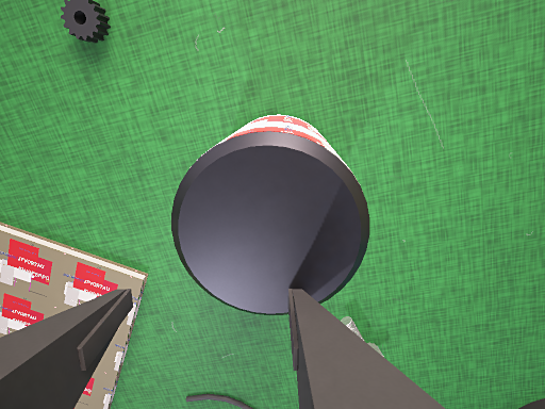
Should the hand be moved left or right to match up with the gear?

Left.

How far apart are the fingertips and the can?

4.0 cm.

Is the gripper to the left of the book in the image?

No.

